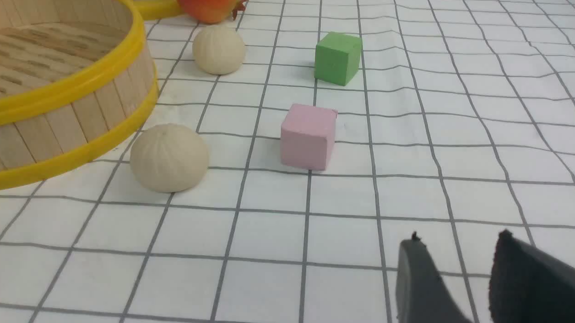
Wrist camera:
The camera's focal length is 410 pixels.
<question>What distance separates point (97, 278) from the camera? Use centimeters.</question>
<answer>24.7 cm</answer>
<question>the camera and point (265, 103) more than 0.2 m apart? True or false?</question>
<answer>True</answer>
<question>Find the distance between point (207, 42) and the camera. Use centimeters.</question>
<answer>40.2 cm</answer>
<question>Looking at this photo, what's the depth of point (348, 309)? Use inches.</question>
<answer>9.0 in</answer>
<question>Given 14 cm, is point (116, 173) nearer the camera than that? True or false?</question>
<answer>False</answer>
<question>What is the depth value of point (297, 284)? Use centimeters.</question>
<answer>24.1 cm</answer>
